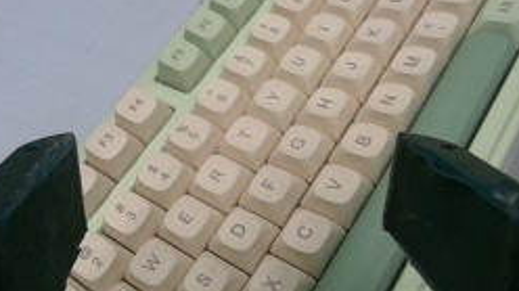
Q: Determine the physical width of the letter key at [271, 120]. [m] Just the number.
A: 0.017
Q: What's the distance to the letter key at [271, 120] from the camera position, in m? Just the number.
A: 0.168
